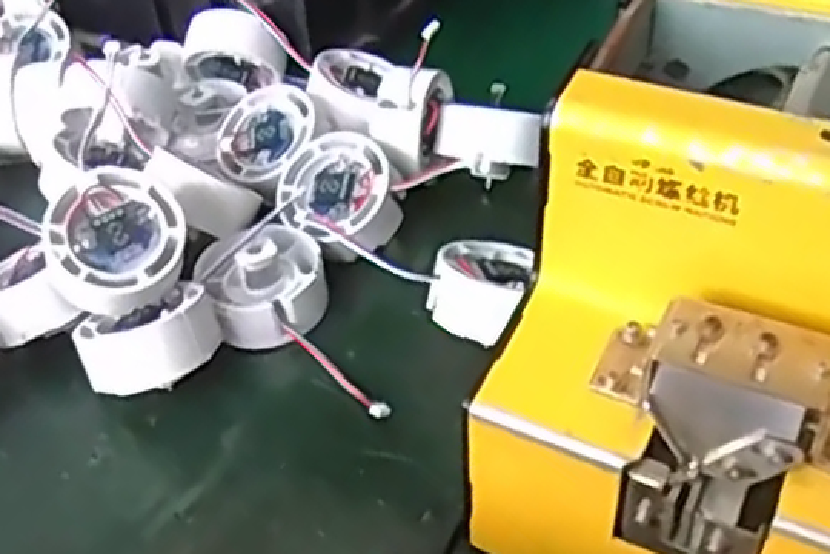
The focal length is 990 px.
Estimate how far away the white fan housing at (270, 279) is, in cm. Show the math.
Edge pixels: (206, 291), (322, 253)
Physical size ≈ 5.2 cm
Apparent size = √((322 − 206)² + (291 − 253)²) = 122 px
Distance = focal length × physical size / apparent size = 990 × 5.2 / 122 = 42.2 cm
